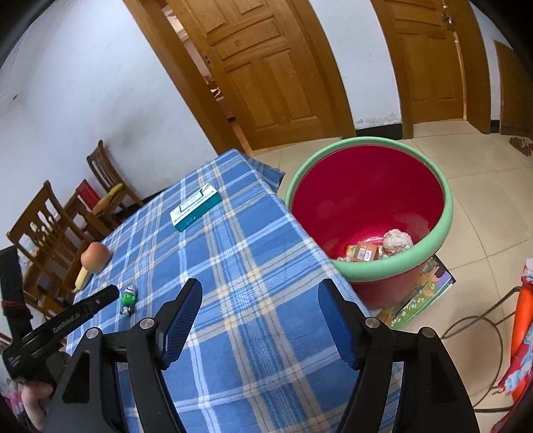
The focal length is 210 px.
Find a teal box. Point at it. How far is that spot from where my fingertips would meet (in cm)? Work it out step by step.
Where the fingertips would meet: pixel (263, 284), depth ≈ 12.9 cm
Teal box: pixel (202, 200), depth ≈ 31.3 cm
Ahead = object depth - fingertip depth = 31.3 - 12.9 = 18.4 cm
Right of the fingertips ≈ -9.4 cm
Down from the fingertips ≈ -7.9 cm
Distance = sqrt(ahead^2 + right^2 + down^2) = sqrt(18.4^2 + (-9.4)^2 + (-7.9)^2) = 22.1 cm
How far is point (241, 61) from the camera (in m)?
1.12
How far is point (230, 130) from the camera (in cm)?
149.2
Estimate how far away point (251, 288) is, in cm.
19.3
